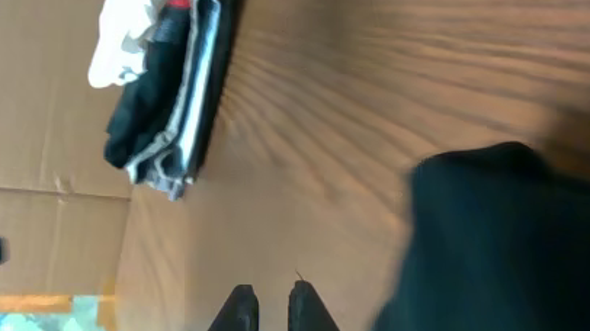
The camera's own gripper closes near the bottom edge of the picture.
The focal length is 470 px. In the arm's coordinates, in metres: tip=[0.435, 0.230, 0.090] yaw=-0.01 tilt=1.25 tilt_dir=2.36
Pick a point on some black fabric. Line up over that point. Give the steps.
Black fabric: at (150, 93)
Going straight down, the gripper lands at: (451, 316)
Error right in the image ≈ -0.376 m
Error up in the image ≈ 0.203 m
Image right, in the arm's axes = (cos(yaw), sin(yaw)) = (cos(-0.01), sin(-0.01)) = (1.000, -0.010)
Image up, in the arm's axes = (-sin(yaw), cos(yaw)) = (0.010, 1.000)
Move = error right × image right + error up × image up = -0.376 × (1.000, -0.010) + 0.203 × (0.010, 1.000) = (-0.374, 0.207) m
New position = tip + move = (0.435, 0.230) + (-0.374, 0.207) = (0.061, 0.437) m
Distance to move = √((-0.374)² + 0.207²) = 0.427 m
Lined up before moving (within 0.02 m)? 0.427 ≥ 0.02, so no
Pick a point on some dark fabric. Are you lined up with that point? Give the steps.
Dark fabric: at (563, 307)
Going straight down, the gripper lands at: (451, 316)
Error right in the image ≈ 0.021 m
Error up in the image ≈ 0.002 m
Image right, in the arm's axes = (cos(yaw), sin(yaw)) = (cos(-0.01), sin(-0.01)) = (1.000, -0.010)
Image up, in the arm's axes = (-sin(yaw), cos(yaw)) = (0.010, 1.000)
Move = error right × image right + error up × image up = 0.021 × (1.000, -0.010) + 0.002 × (0.010, 1.000) = (0.021, 0.002) m
New position = tip + move = (0.435, 0.230) + (0.021, 0.002) = (0.456, 0.232) m
Distance to move = √(0.021² + 0.002²) = 0.021 m
Lined up (within 0.02 m)? 0.021 ≥ 0.02, so no
